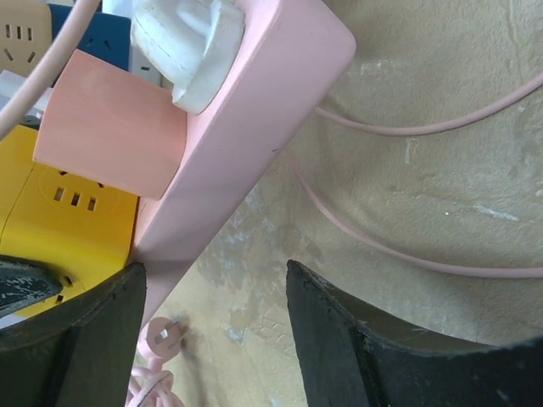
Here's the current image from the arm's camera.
In 'from the camera, the pink power strip @ column 297, row 50 is on the ___ of the white plug @ column 187, row 31', which option is correct, left or right? Right
Under the rule 'ignore the yellow adapter cube @ column 35, row 214 unless it is the farther of it and the blue charger @ column 104, row 42 from the lens', is the yellow adapter cube @ column 35, row 214 ignored? Yes
If a tool must reach the white plug @ column 187, row 31 from the side facing the pink power strip @ column 297, row 50, is that left or right, from the camera's view? Right
When listing objects in order starting from the image's left edge, does the blue charger @ column 104, row 42 come after or before the gripper? Before
To spot the blue charger @ column 104, row 42 near the beginning of an edge-to-edge sweep of the photo, should the sweep begin at the right or left edge? Left
